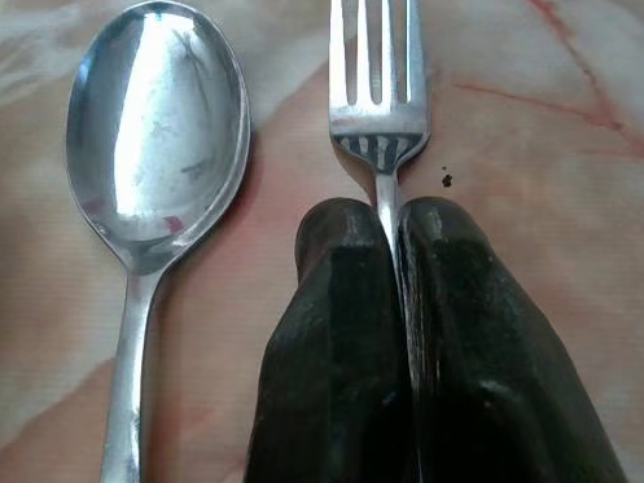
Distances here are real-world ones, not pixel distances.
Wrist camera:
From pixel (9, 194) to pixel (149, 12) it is 5.3 cm.
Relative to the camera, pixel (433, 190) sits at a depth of 11.0 cm.
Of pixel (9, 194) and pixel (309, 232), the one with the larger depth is pixel (9, 194).
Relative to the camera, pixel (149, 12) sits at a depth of 11.8 cm.
